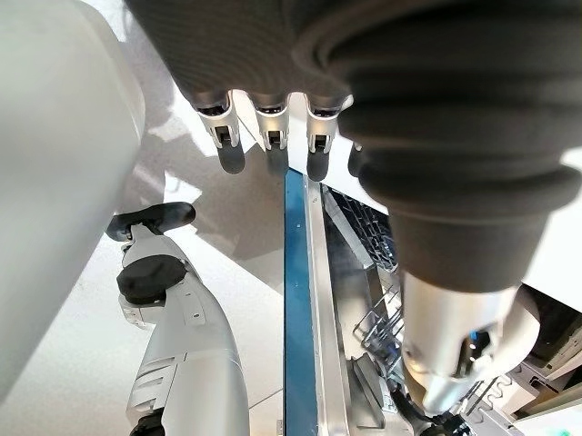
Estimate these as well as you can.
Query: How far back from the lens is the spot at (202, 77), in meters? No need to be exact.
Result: The depth is 0.08 m.
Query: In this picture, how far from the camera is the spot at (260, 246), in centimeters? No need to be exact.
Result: 89 cm.
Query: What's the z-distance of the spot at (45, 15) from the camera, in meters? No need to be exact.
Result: 0.18 m from the camera.
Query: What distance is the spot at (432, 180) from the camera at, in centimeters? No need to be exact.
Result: That's 6 cm.
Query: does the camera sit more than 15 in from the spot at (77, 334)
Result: Yep
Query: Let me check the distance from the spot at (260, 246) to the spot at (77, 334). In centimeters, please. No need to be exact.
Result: About 54 cm.
